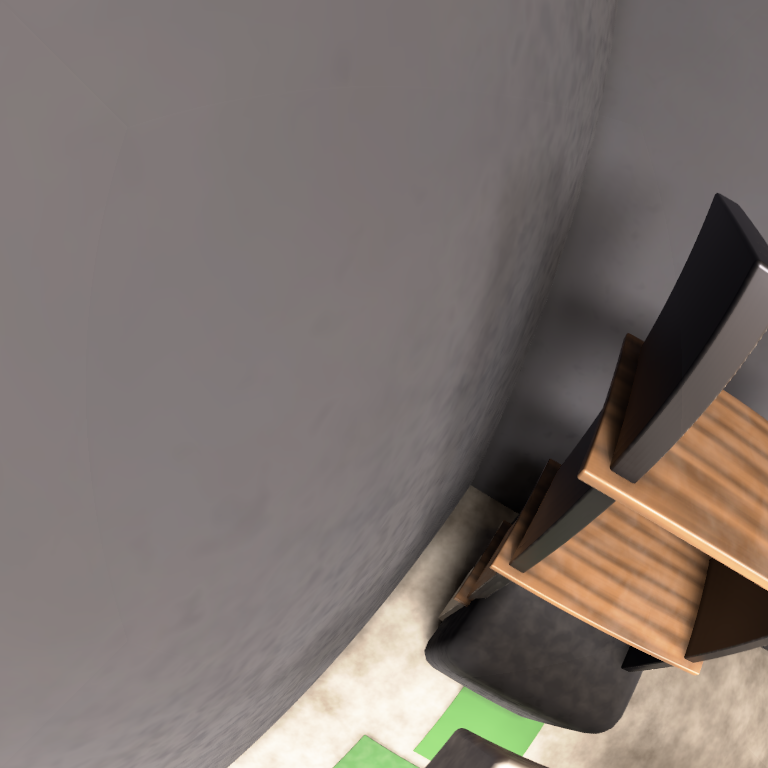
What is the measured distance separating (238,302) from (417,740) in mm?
1710

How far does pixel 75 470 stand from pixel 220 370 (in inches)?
3.13

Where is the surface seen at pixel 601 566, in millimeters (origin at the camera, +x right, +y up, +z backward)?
(465, -390, -654)

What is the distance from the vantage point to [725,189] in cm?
49.6

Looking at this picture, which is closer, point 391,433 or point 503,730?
point 391,433

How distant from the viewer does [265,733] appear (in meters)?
1.020

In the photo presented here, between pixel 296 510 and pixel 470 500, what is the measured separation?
5.362ft

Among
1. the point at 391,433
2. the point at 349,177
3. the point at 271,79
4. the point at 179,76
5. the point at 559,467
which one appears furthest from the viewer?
the point at 559,467

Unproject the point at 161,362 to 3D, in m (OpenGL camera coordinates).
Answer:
(-0.088, 0.008, -0.132)

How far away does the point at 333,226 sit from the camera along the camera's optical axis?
0.177m

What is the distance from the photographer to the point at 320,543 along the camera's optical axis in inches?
15.33

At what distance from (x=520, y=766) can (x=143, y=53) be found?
817 millimetres

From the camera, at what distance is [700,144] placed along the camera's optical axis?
47.8cm

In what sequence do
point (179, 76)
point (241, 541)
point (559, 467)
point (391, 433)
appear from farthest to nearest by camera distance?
point (559, 467) > point (391, 433) > point (241, 541) > point (179, 76)

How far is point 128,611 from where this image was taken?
16.7 centimetres

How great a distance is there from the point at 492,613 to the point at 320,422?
0.872 m

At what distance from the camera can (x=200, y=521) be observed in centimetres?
19.7

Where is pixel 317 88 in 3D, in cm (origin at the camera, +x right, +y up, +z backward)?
(-2.7, 12.1, -12.1)

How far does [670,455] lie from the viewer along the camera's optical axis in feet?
1.253

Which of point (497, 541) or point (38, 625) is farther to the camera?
point (497, 541)

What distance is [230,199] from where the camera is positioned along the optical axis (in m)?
0.122

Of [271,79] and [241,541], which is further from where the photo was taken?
[241,541]

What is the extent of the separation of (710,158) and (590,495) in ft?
2.445
